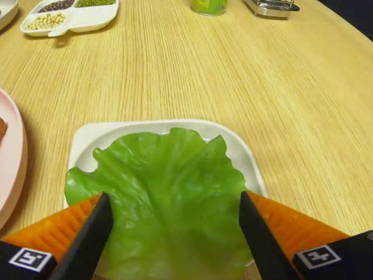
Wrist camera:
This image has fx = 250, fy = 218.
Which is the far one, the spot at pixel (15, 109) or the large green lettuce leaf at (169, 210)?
spot at pixel (15, 109)
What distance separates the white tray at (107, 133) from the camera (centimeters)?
20.3
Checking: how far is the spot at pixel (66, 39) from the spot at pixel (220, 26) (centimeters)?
23.8
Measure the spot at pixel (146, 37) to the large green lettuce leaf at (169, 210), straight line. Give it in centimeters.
27.7
